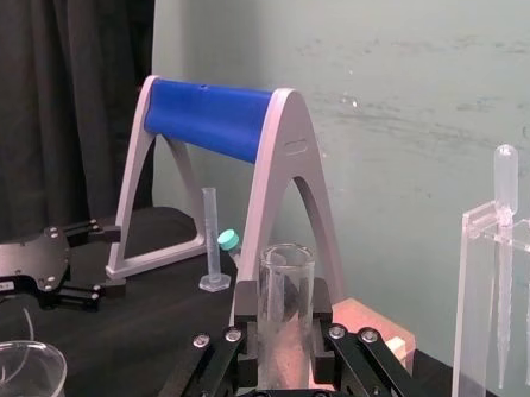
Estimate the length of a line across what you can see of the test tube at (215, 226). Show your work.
Real span ≈ 13.1 cm
Edge pixels: (215, 191), (215, 291)
Span in the image = 291 - 191 = 100 px
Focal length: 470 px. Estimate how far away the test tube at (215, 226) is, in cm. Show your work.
Distance from the camera = focal length · real span / span in the image = 470 · 13.1 / 100 = 61.6 cm
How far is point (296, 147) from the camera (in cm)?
42.7
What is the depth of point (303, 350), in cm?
14.9
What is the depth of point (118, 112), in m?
0.997
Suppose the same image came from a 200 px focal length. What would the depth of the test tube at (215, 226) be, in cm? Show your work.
Distance from the camera = focal length · real span / span in the image = 200 · 13.1 / 100 = 26.2 cm
